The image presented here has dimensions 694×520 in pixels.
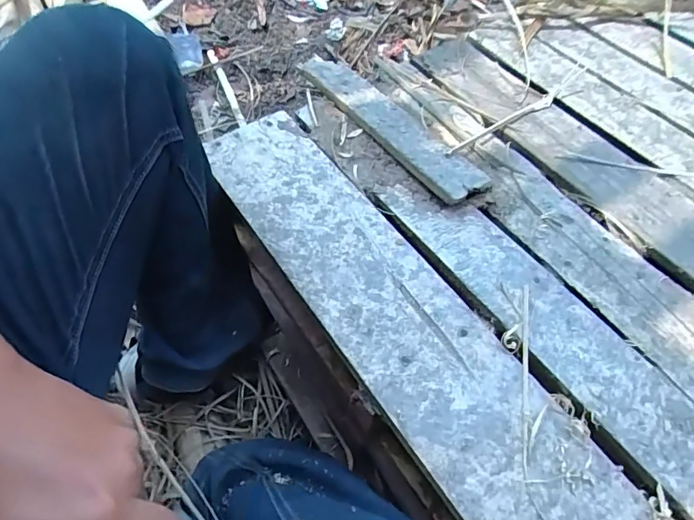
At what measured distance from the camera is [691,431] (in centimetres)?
36.8

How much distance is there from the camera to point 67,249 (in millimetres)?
357

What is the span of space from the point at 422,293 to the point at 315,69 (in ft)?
1.137

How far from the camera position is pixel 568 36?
69.2 cm

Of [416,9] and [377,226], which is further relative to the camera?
[416,9]

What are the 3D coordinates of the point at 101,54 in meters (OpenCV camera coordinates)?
(-0.179, -0.150, 0.343)

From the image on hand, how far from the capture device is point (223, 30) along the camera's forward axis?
3.944ft

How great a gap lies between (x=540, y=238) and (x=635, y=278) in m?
0.094

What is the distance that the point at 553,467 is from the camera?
35.5cm

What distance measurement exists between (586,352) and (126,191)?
40.8cm

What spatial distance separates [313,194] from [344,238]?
0.220ft

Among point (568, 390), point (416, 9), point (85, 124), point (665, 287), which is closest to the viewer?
point (85, 124)

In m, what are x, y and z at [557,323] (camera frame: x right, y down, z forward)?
(0.190, 0.058, 0.424)

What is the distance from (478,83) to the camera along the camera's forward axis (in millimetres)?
619

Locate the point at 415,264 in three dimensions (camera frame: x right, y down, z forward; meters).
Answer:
(0.066, 0.004, 0.456)

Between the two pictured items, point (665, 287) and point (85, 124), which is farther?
point (665, 287)

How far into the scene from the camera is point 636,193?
1.686 ft

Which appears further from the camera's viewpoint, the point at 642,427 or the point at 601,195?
the point at 601,195

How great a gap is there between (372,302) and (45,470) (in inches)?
10.87

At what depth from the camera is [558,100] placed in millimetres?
607

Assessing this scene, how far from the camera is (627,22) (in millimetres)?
713

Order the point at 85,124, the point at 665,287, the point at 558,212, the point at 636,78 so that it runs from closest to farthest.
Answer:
the point at 85,124 < the point at 665,287 < the point at 558,212 < the point at 636,78

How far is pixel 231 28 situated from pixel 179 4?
146 millimetres
